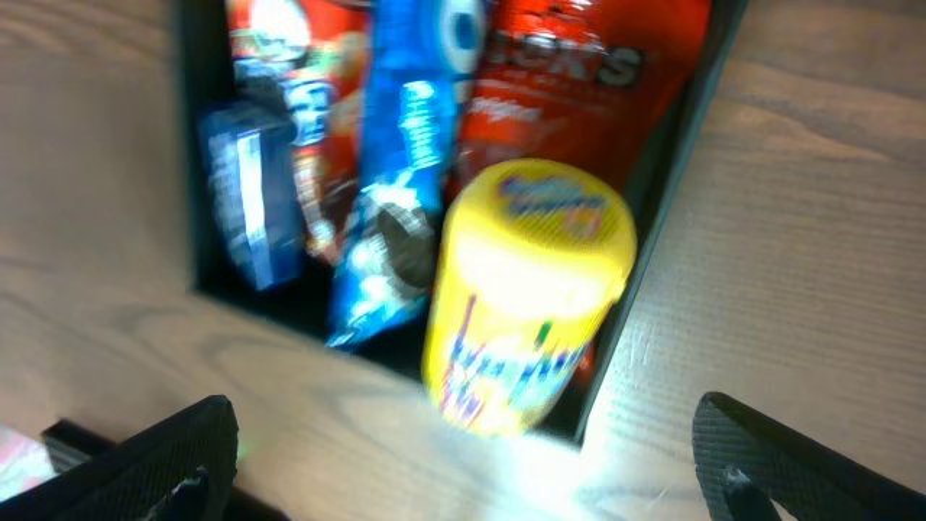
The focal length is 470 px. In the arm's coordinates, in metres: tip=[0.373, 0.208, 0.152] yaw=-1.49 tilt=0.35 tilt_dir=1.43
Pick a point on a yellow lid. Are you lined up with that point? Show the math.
Yellow lid: at (538, 233)
Spot straight below the gripper: (512, 327)
Gap right in the picture ≈ 0.005 m
Gap up in the picture ≈ 0.028 m
Picture right, in the arm's axes = (cos(yaw), sin(yaw)) = (cos(-1.49), sin(-1.49)) = (0.081, -0.997)
Picture up, in the arm's axes = (-sin(yaw), cos(yaw)) = (0.997, 0.081)
Move = gap right × picture right + gap up × picture up = 0.005 × (0.081, -0.997) + 0.028 × (0.997, 0.081) = (0.028, -0.003) m
Goal = tip + move = (0.373, 0.208) + (0.028, -0.003) = (0.401, 0.205) m
Length of the move = √(0.028² + (-0.003)²) = 0.028 m
Lined up (within 0.02 m)? 0.028 ≥ 0.02, so no
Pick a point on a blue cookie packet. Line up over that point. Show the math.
Blue cookie packet: at (246, 136)
Spot straight below the gripper: (512, 327)
Gap right in the picture ≈ -0.116 m
Gap up in the picture ≈ 0.046 m
Picture right, in the arm's axes = (cos(yaw), sin(yaw)) = (cos(-1.49), sin(-1.49)) = (0.081, -0.997)
Picture up, in the arm's axes = (-sin(yaw), cos(yaw)) = (0.997, 0.081)
Move = gap right × picture right + gap up × picture up = -0.116 × (0.081, -0.997) + 0.046 × (0.997, 0.081) = (0.036, 0.119) m
Goal = tip + move = (0.373, 0.208) + (0.036, 0.119) = (0.409, 0.327) m
Length of the move = √(0.036² + 0.119²) = 0.124 m
Lined up before moving (within 0.02 m)? 0.124 ≥ 0.02, so no
